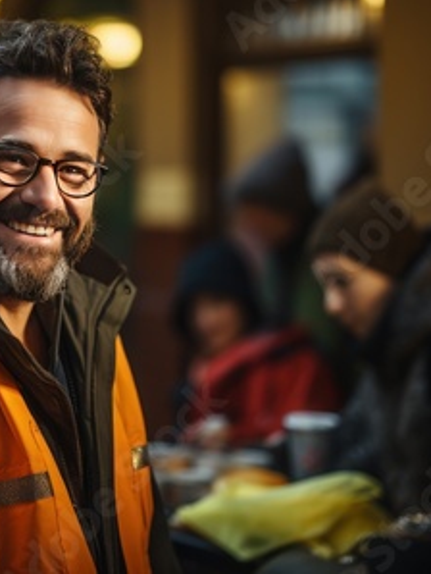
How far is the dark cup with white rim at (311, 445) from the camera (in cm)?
435.2
